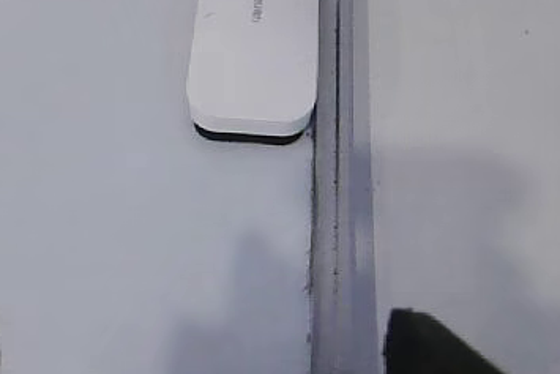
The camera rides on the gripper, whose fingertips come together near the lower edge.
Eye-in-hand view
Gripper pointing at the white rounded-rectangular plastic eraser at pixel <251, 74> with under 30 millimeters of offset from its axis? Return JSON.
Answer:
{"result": false}
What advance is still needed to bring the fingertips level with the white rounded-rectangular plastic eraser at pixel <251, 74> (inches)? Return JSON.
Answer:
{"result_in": 10.5}
